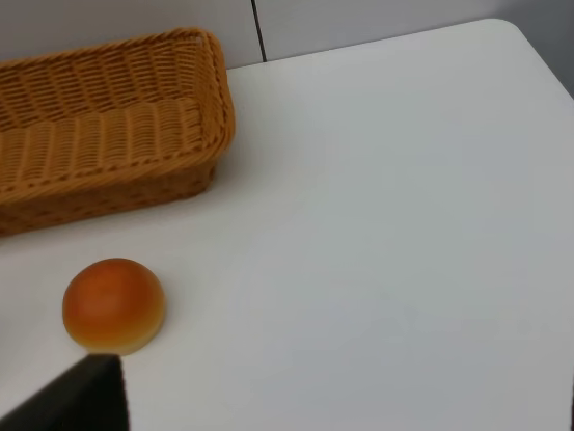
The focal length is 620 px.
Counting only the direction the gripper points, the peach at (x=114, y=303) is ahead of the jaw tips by 26.5cm.
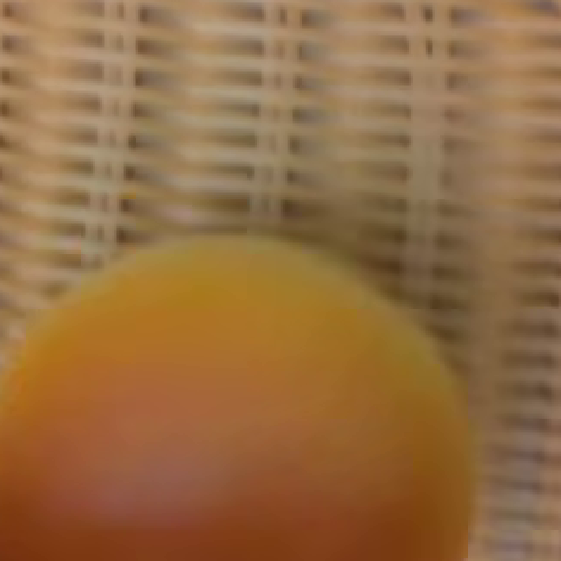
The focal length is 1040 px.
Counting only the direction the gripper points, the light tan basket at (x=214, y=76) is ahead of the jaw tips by 7.2cm.
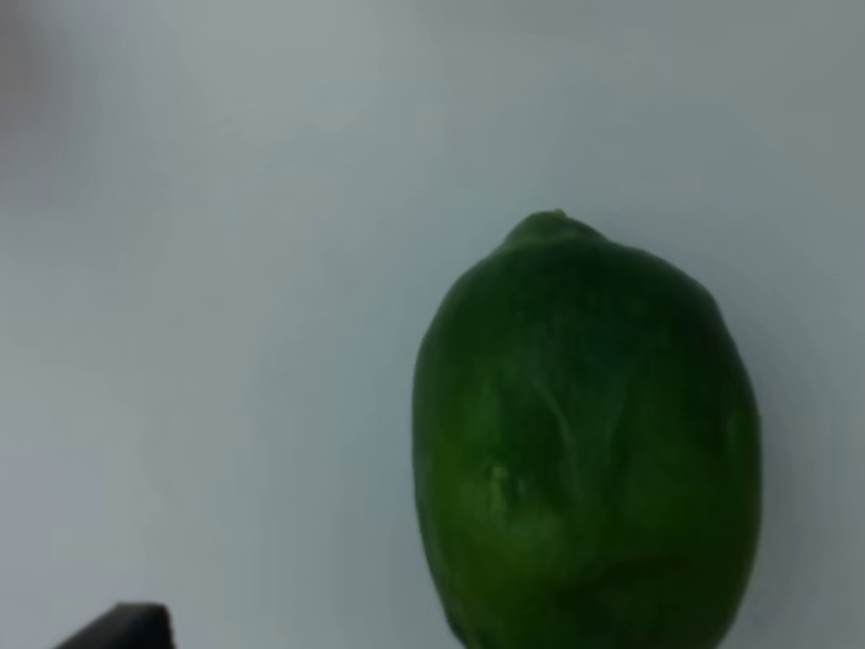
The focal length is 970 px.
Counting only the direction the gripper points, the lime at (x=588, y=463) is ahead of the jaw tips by 3.2cm.
